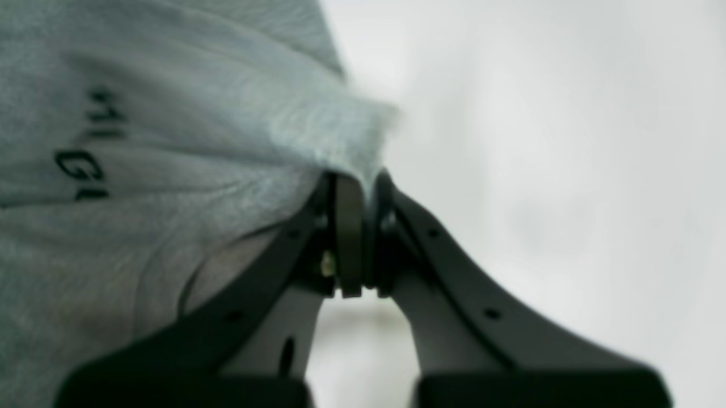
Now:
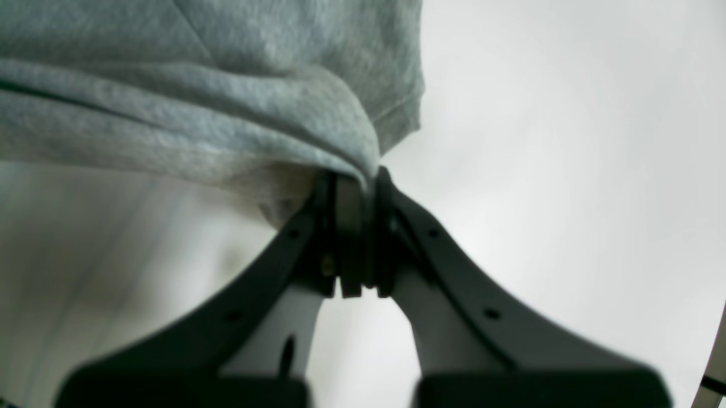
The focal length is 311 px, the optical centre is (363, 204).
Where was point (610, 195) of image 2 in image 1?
[716, 205]
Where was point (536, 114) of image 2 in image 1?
[571, 133]
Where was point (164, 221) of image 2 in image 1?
hidden
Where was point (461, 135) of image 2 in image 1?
[484, 178]
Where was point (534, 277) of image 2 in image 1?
[641, 335]
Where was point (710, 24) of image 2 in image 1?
out of view
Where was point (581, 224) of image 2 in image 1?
[686, 250]
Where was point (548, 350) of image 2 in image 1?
on the gripper
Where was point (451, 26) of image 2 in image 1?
[441, 74]
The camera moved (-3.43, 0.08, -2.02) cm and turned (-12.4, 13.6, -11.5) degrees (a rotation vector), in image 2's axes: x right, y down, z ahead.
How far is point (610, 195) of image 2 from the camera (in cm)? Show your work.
In image 1: (716, 205)
Lens distortion: too large to triangulate
Depth ≈ 25.0 cm
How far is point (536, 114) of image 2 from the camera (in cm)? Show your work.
In image 1: (571, 133)
Lens distortion: small
Without the rotation = (571, 133) rotated by (12.4, -13.6, 11.5) degrees = (501, 106)
Disparity in x = 501 - 536 = -35 px
Pixels from centre = 501 - 363 = 138 px
Depth = (focal length × move right - pixels from centre × move ahead) / disparity = (311 × (-3.43) - 138 × (-2.02)) / (-35) = (-1066.73 - (-278.76)) / (-35) = -787.97 / (-35) = 22.5 cm
